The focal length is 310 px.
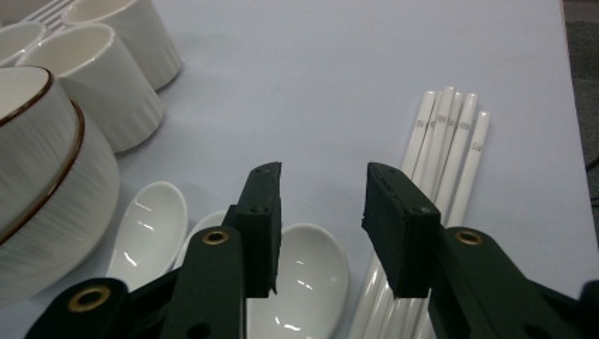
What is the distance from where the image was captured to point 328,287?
0.447 ft

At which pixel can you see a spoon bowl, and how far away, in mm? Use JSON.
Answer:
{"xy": [307, 276], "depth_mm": 140}

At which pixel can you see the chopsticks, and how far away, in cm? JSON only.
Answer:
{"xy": [452, 149], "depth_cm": 17.4}

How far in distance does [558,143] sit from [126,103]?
0.26 metres

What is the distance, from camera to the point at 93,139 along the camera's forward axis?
0.500ft

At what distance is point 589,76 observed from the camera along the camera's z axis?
106.1 cm

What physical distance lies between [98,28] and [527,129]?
0.28m

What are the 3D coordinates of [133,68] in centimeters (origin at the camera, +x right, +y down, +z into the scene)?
(-11.1, -6.8, 20.5)

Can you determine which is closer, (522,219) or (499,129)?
(522,219)

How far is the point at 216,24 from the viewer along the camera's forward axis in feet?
1.05

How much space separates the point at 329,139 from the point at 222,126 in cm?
8.1

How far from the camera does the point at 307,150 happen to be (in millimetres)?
199

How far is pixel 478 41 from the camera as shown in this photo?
0.765ft

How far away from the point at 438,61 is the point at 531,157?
0.321 ft

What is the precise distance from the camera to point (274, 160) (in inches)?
7.82

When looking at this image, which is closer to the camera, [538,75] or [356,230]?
[356,230]

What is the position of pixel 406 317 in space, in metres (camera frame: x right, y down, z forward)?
(0.046, 0.063, 0.131)

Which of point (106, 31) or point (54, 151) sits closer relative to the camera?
point (54, 151)

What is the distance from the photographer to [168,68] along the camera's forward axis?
260 mm
